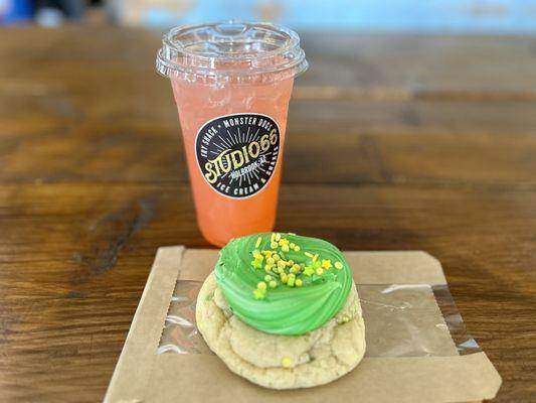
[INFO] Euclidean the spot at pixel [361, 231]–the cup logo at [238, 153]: 4.7 inches
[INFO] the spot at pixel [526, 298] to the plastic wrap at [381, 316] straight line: 3.9 inches
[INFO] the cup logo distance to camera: 19.0 inches
